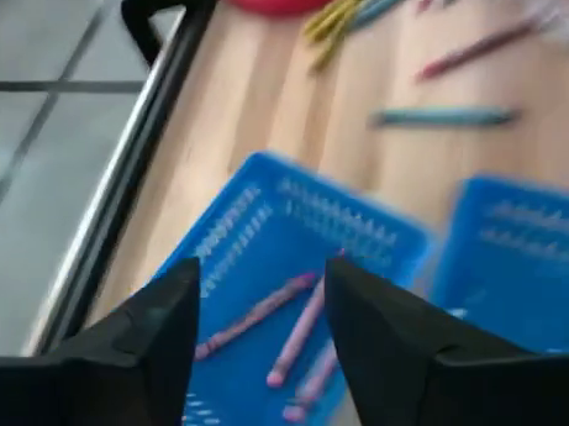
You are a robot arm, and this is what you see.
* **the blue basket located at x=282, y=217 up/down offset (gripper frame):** 46 mm down
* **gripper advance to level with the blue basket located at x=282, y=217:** 161 mm
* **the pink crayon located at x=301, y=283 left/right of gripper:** right
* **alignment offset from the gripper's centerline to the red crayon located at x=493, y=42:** 188 mm right and 70 mm up
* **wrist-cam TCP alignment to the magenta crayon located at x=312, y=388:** 36 mm right and 113 mm down
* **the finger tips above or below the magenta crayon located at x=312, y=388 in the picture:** above
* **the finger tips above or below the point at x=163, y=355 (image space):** above
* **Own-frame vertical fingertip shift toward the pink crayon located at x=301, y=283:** down
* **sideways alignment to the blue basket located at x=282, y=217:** 26 mm right
